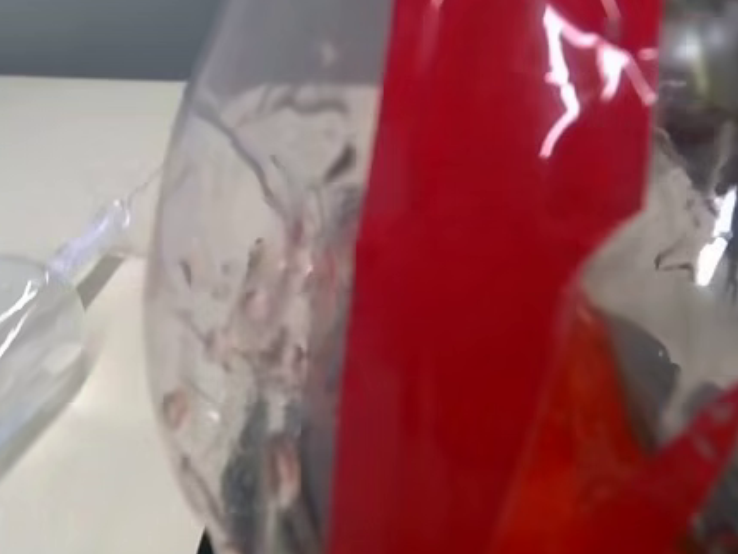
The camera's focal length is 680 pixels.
Which has more distance from the camera: pixel [625, 382] or pixel [79, 350]?
Pixel [79, 350]
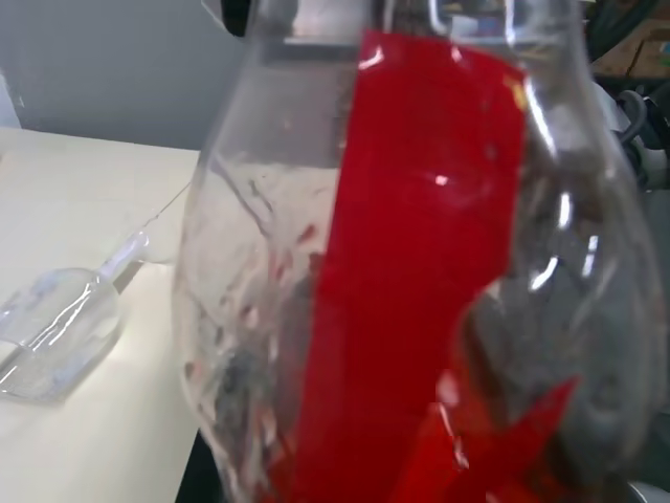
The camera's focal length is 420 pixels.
Which has more distance from the camera: pixel [144, 228] or pixel [162, 373]?
Pixel [144, 228]
